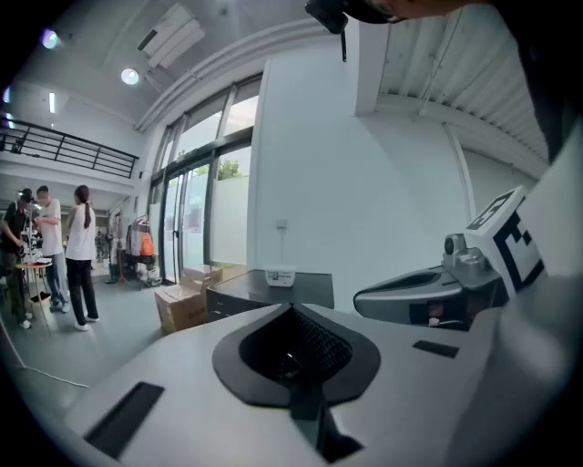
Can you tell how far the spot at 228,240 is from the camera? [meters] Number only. 1.872
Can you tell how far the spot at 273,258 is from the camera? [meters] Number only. 1.334
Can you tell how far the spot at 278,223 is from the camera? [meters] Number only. 1.329
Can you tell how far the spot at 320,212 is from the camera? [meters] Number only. 1.230
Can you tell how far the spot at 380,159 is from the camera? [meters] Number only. 1.083
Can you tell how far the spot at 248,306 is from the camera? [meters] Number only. 0.514
